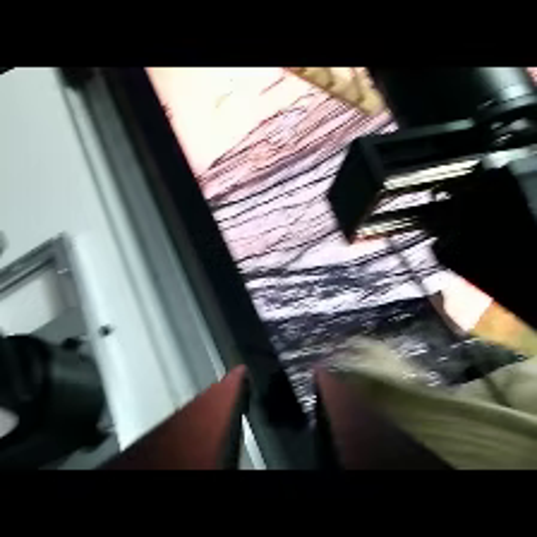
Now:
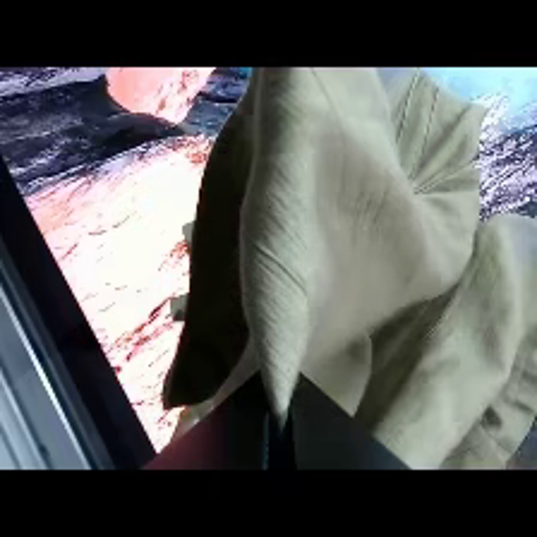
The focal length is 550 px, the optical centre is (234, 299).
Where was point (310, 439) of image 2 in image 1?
on the gripper
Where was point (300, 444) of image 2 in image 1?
on the gripper
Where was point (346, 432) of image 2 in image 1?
on the gripper
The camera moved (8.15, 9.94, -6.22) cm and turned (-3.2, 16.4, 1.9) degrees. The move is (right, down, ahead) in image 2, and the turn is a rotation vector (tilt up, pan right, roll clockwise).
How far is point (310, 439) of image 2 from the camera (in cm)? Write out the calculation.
In image 1: it moves with the camera, so can't triangulate
Depth ~ 11.6 cm
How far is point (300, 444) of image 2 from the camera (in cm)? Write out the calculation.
In image 1: it moves with the camera, so can't triangulate
Depth ~ 11.5 cm
